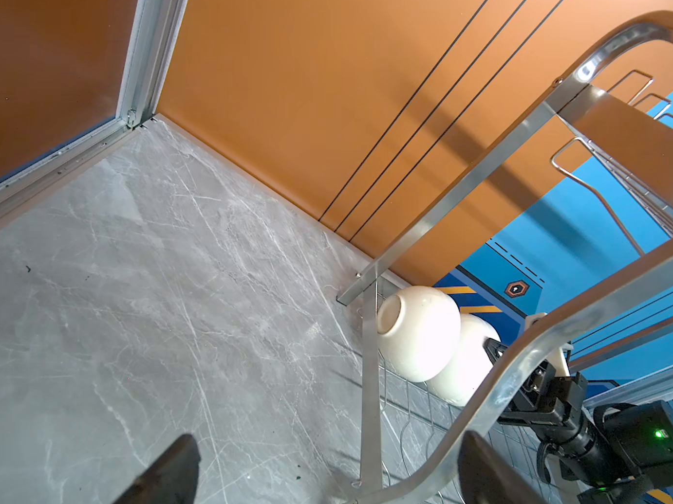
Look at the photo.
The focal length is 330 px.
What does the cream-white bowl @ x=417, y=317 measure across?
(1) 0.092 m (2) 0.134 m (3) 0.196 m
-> (1)
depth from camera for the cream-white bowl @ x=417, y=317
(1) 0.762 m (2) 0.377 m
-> (2)
